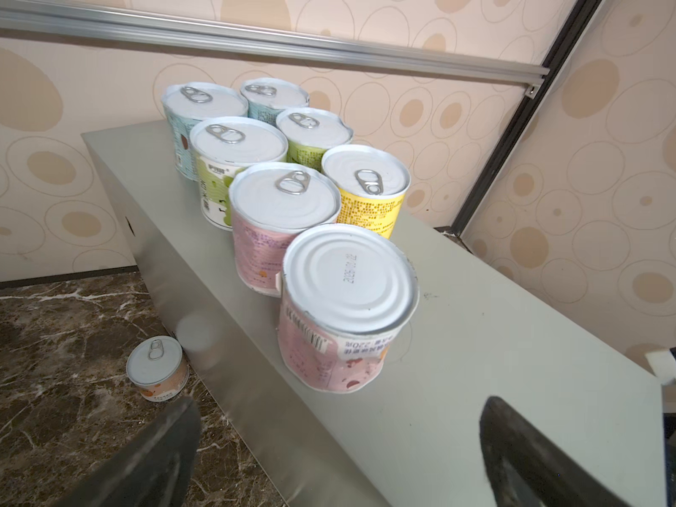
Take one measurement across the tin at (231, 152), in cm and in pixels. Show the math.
Physical size ≈ 8.1 cm
Opposite edges: (201, 193), (256, 120)
Apparent size = √((256 - 201)² + (193 - 120)²) = 91 px
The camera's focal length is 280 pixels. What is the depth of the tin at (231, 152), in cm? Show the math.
Distance = focal length · physical size / apparent size = 280 · 8.1 / 91 = 24.9 cm
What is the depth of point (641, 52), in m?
0.54
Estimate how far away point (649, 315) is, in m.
0.57
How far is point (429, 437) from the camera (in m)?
0.16
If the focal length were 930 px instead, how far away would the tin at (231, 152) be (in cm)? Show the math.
Distance = focal length · physical size / apparent size = 930 · 8.1 / 91 = 82.8 cm
